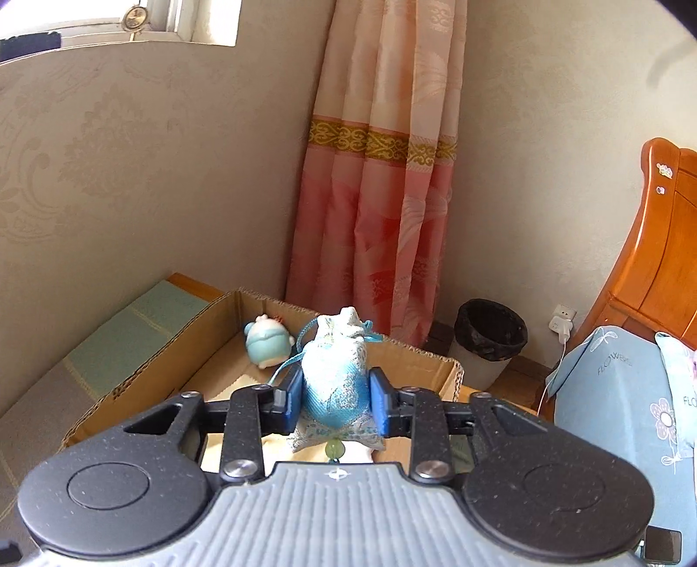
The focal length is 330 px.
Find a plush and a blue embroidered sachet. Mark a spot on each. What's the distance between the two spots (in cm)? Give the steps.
Plush: pixel (265, 343), depth ≈ 31.1 cm
Blue embroidered sachet: pixel (333, 383), depth ≈ 12.0 cm
Gap across the image ≈ 7.0 cm
Depth gap = 31.1 − 12.0 = 19.1 cm
Distance = √(gap across the image² + depth gap²) = √(7.0² + 19.1²) = 20.3 cm
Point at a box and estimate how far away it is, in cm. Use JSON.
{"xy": [144, 375], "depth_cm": 23.9}
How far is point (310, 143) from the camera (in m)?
0.666
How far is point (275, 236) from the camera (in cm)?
75.0
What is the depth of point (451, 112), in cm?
63.9
